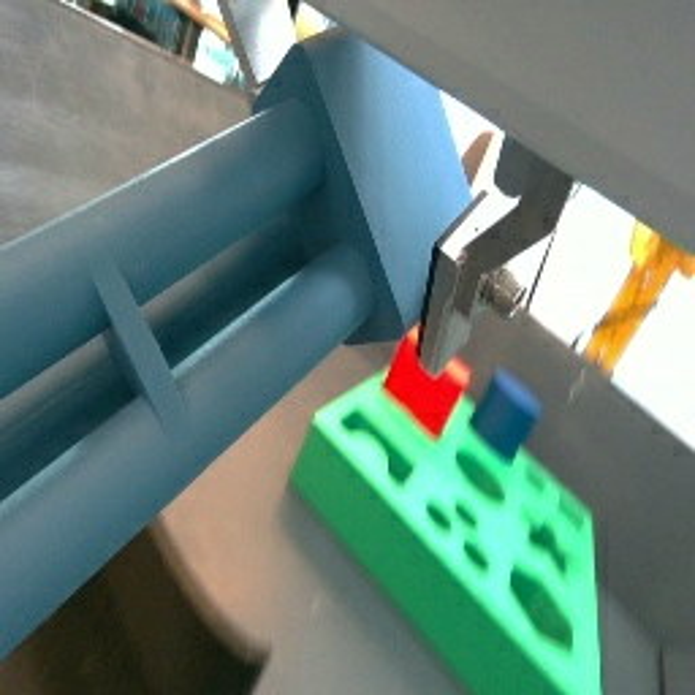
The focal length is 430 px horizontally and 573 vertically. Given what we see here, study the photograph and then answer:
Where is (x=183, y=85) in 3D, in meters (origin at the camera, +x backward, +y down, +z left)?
(-0.472, -0.221, 0.176)

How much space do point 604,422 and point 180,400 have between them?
507 millimetres

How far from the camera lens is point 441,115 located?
4.86 inches

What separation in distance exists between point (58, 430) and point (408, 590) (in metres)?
0.26

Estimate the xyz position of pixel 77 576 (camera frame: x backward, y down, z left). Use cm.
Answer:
(-7.9, 3.3, 4.9)

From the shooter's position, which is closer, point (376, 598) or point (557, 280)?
point (376, 598)

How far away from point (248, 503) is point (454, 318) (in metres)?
0.23

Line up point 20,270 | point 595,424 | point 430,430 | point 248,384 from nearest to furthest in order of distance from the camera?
point 20,270, point 248,384, point 430,430, point 595,424

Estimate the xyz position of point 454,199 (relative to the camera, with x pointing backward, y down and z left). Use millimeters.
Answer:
(-126, -33, -34)

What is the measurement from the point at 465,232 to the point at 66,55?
421mm

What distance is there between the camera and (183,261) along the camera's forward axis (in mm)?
91

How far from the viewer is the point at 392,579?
300 millimetres

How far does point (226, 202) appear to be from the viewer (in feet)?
0.31

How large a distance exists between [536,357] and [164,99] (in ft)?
1.56

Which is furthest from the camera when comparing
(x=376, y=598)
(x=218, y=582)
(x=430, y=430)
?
(x=430, y=430)

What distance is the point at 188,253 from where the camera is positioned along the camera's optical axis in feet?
0.30

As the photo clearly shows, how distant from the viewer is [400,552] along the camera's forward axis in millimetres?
295

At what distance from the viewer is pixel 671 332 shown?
1.84 meters

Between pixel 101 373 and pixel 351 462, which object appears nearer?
pixel 101 373

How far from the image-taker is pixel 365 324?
4.91 inches

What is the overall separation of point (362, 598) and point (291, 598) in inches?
2.15

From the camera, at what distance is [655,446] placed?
444mm

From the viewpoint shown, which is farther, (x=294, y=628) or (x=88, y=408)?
(x=294, y=628)
